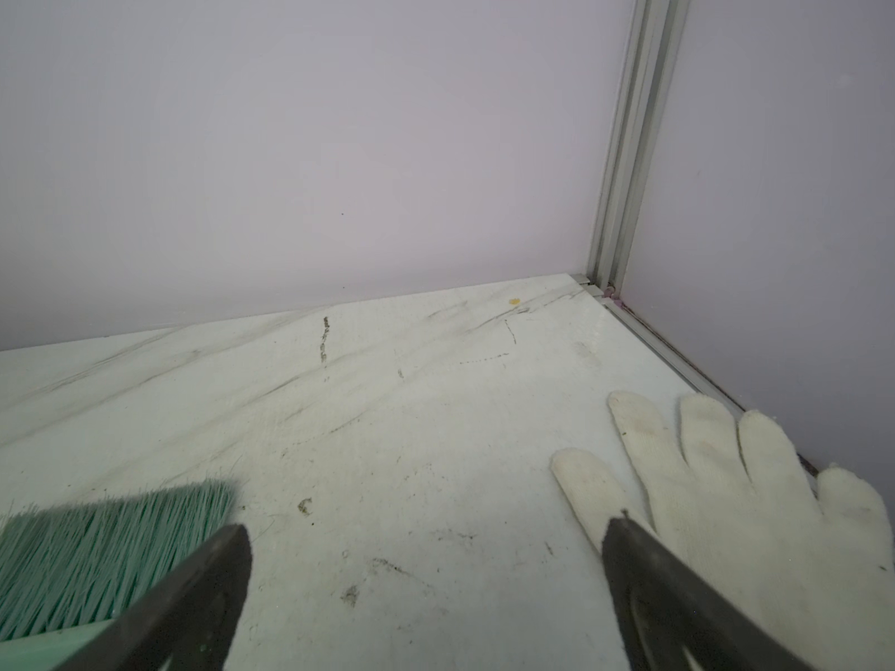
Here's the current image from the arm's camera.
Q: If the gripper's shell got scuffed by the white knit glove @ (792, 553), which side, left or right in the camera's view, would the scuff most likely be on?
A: right
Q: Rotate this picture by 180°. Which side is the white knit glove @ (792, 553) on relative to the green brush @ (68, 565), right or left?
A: left
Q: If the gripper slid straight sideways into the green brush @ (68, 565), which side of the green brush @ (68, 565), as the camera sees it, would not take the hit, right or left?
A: left
